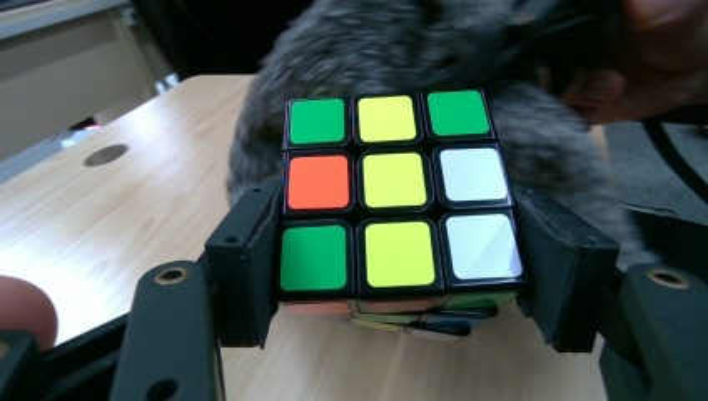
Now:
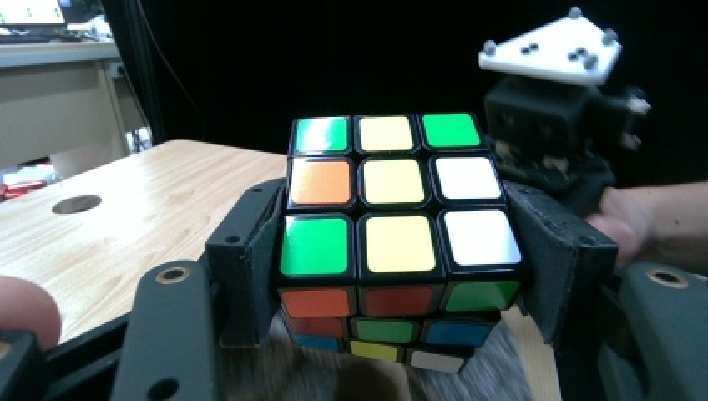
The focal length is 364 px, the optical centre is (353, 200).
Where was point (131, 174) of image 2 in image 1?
[154, 118]
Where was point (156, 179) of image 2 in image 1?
[178, 119]
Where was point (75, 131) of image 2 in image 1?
[108, 88]
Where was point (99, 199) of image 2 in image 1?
[126, 147]
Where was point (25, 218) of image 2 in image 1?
[62, 174]
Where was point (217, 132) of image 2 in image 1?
[241, 67]
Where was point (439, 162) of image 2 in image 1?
moved
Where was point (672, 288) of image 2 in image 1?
on the gripper
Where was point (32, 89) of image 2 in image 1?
[57, 51]
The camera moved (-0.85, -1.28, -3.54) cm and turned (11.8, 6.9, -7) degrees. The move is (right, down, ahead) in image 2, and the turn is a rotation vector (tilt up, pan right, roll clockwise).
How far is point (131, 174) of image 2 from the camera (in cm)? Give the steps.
Match in image 1: (154, 118)
Lens distortion: small
With the camera's turn undone = (154, 118) rotated by (-11.8, -6.9, 7) degrees = (108, 164)
Parallax in x = 108 - 131 = -23 px
Pixels from centre = 108 - 353 = -245 px
Depth = (focal length * move right - pixels from centre * move ahead) / parallax = (364 * (-0.85) - (-245) * (-3.54)) / (-23) = (-309.4 - 867.3) / (-23) = -1176.7 / (-23) = 51.2 cm
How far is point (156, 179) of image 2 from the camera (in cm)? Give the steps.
Match in image 1: (178, 119)
Lens distortion: small
With the camera's turn undone = (178, 119) rotated by (-11.8, -6.9, 7) degrees = (134, 168)
Parallax in x = 134 - 156 = -22 px
Pixels from centre = 134 - 353 = -219 px
Depth = (focal length * move right - pixels from centre * move ahead) / parallax = (364 * (-0.85) - (-219) * (-3.54)) / (-22) = (-309.4 - 775.26) / (-22) = -1084.66 / (-22) = 49.3 cm
